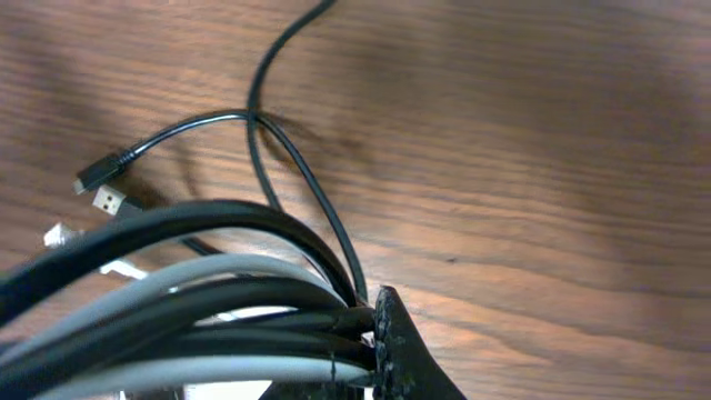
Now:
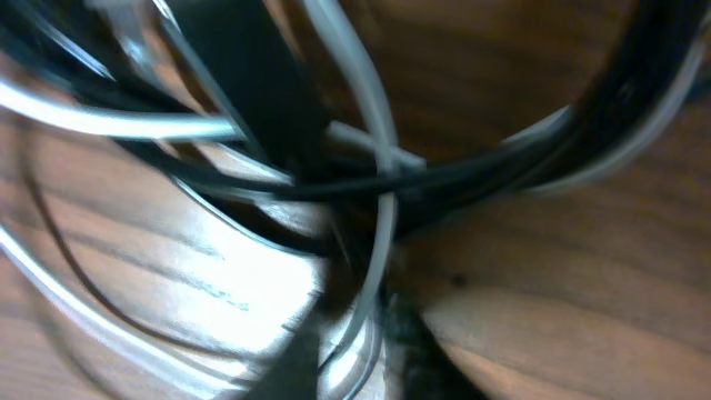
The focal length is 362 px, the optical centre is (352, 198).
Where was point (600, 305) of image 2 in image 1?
[517, 267]
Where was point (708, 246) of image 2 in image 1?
[549, 232]
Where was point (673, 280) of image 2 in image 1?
[542, 250]
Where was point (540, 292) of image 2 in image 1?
[489, 265]
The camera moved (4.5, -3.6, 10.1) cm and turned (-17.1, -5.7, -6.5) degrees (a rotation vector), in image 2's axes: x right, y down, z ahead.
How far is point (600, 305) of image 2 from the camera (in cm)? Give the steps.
Same point in image 1: (517, 267)
Lens distortion: small
Corrected for the turn = (517, 267) rotated by (17.1, 5.7, 6.5) degrees = (556, 180)
Shift in y = 180 - 305 = -125 px
Pixels from centre = 180 - 198 = -18 px
Depth = (focal length × move down - pixels from centre × move ahead) / shift = (362 × (-3.6) - (-18) × 10.1) / (-125) = (-1303.2 - (-181.8)) / (-125) = -1121.4 / (-125) = 9.0 cm
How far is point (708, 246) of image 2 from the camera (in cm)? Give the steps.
Same point in image 1: (549, 232)
Lens distortion: small
Corrected for the turn = (549, 232) rotated by (17.1, 5.7, 6.5) degrees = (601, 148)
Shift in x = 601 - 708 = -107 px
Pixels from centre = 601 - 352 = 249 px
Depth = (focal length × move right - pixels from centre × move ahead) / shift = (362 × 4.5 - 249 × 10.1) / (-107) = (1629 - 2514.9) / (-107) = -885.9 / (-107) = 8.3 cm
